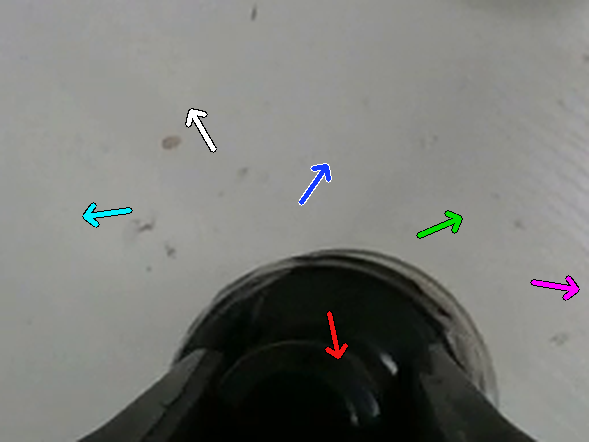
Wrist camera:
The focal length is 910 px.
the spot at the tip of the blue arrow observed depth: 27.0cm.
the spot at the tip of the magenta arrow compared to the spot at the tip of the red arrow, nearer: The spot at the tip of the red arrow.
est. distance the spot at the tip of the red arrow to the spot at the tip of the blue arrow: 14.1cm.
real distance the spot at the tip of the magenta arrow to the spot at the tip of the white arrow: 12.6cm.
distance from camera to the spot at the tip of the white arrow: 27.9cm.
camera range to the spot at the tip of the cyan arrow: 28.1cm.
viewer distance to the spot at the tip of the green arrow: 26.2cm.
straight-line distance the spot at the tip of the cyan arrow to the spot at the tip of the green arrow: 11.3cm.
